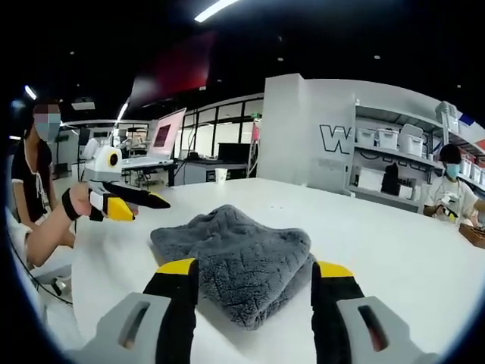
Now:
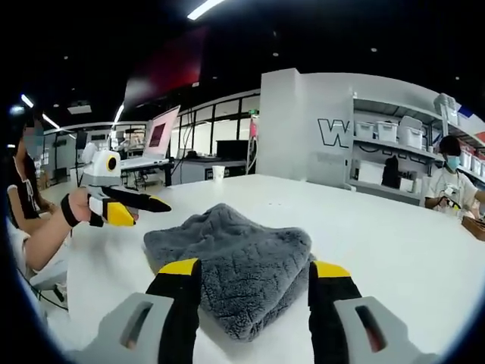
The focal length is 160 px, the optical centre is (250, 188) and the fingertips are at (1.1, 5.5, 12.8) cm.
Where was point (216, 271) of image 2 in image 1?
[225, 264]
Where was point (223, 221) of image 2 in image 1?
[230, 220]
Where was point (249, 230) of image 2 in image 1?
[254, 230]
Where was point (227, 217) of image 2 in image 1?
[233, 217]
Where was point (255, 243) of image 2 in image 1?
[260, 242]
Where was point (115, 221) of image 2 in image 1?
[115, 216]
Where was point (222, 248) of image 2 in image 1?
[229, 245]
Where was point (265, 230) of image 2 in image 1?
[268, 230]
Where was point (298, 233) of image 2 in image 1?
[298, 233]
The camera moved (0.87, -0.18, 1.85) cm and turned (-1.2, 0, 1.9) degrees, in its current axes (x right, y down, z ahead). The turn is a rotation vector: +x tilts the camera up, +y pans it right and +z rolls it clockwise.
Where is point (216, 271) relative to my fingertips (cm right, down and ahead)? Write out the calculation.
Match in image 1: (225, 264)
Lens distortion: too large to triangulate
Depth by eye: about 13.4 cm
Right of the camera: about -3.3 cm
Down from the camera: about 7.7 cm
From the fingertips = (right, down, depth) - fingertips = (-3.3, 7.7, 13.4) - (1.1, 5.5, 12.8) = (-4.4, 2.2, 0.6) cm
Between the fingers? no
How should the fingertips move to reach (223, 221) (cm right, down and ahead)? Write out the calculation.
Match in image 1: (230, 220)
Lens distortion: small
Corrected for the turn = (230, 220) rotated by (1.2, 0, -1.9) degrees = (231, 217)
Disparity in x = 231 - 223 = 8 px, too small to triangulate
Depth by eye: about 24.5 cm
Right of the camera = (x - centre x) * depth / focal length = (223 - 250) * 24.5 / 160 = -4.1 cm
Down from the camera = (y - centre y) * depth / focal length = (221 - 188) * 24.5 / 160 = 5.1 cm
From the fingertips = (right, down, depth) - fingertips = (-4.1, 5.1, 24.5) - (1.1, 5.5, 12.8) = (-5.2, -0.4, 11.7) cm
Between the fingers? no
